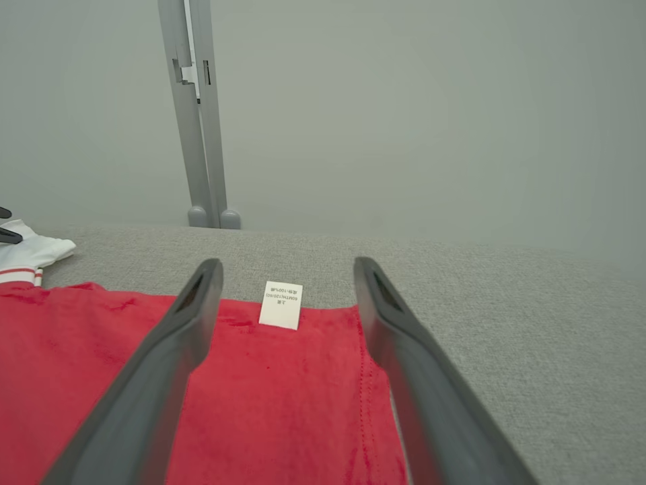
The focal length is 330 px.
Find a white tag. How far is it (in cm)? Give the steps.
Position in the image: (280, 304)
Opposite edges: (262, 301), (300, 308)
Span in the image = √((300 − 262)² + (308 − 301)²) = 39 px
Real span ≈ 2.7 cm
Depth = focal length × real span ÷ span in the image = 330 × 2.7 ÷ 39 = 22.8 cm
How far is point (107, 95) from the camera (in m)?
0.579
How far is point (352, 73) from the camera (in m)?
0.508
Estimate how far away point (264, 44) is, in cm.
50.1
